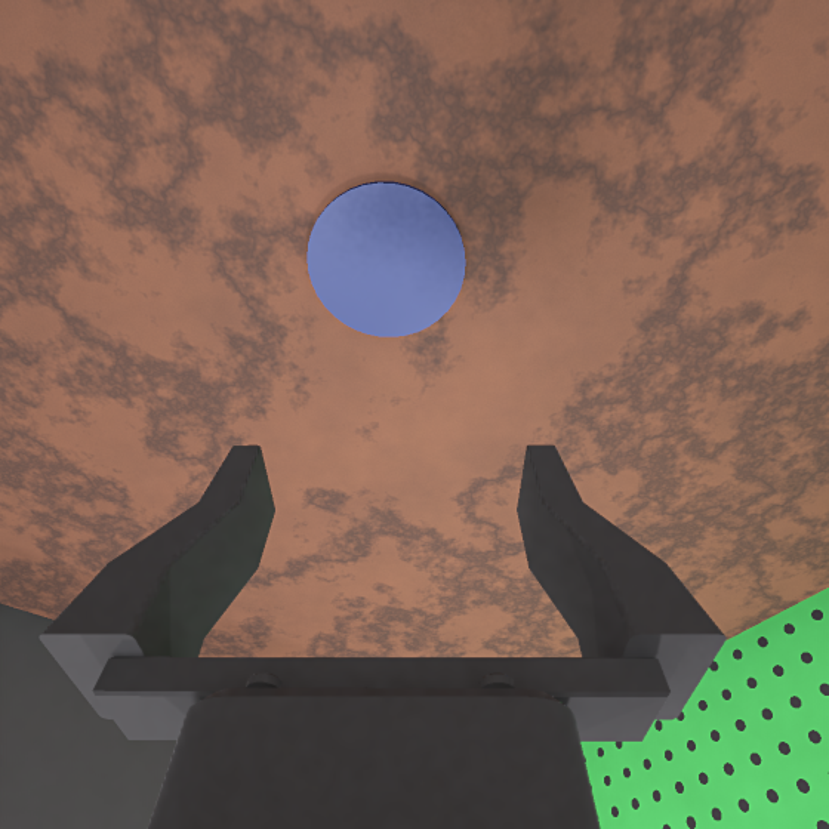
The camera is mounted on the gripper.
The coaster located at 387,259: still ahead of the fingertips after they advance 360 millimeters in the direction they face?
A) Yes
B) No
B
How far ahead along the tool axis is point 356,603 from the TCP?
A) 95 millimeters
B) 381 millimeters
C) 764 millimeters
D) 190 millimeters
D
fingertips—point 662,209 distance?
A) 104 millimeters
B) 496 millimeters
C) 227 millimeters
C
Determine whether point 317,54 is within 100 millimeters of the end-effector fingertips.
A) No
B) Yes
A
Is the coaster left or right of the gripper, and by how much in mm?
left: 11 millimeters
